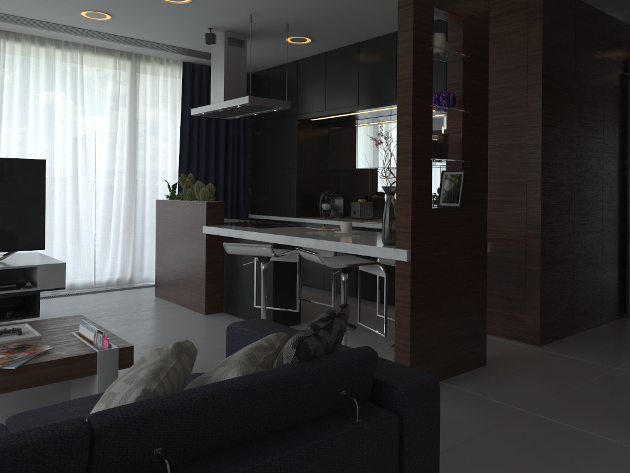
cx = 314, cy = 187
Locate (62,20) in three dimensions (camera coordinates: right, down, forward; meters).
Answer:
(-2.23, -1.48, 4.80)

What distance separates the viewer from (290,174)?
6.24 metres

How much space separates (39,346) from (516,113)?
3330 millimetres

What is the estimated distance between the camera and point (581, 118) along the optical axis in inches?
164

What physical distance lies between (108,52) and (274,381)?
5.33 m

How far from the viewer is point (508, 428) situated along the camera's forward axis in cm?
247

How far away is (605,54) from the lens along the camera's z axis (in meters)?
4.46

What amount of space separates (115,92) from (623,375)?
17.1ft

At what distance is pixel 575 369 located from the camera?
3311mm

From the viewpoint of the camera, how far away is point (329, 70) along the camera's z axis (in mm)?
5737

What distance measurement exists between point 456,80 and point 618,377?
6.48 ft

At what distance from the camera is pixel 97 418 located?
110 cm

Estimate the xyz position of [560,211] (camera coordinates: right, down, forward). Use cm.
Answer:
(179, 17, 397)

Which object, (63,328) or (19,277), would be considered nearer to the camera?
(63,328)

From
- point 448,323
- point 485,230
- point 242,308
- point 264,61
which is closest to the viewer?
point 448,323

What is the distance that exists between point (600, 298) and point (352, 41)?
3198 mm

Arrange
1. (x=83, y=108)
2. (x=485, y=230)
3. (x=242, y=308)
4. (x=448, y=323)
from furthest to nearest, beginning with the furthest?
1. (x=83, y=108)
2. (x=242, y=308)
3. (x=485, y=230)
4. (x=448, y=323)

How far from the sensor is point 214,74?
5.21 metres

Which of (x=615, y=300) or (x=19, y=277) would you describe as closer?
(x=19, y=277)

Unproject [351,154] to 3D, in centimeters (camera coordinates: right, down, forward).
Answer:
(41, -37, 615)

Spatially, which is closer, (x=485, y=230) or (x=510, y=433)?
(x=510, y=433)

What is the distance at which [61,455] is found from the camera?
3.42ft

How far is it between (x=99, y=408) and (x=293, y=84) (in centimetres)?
523
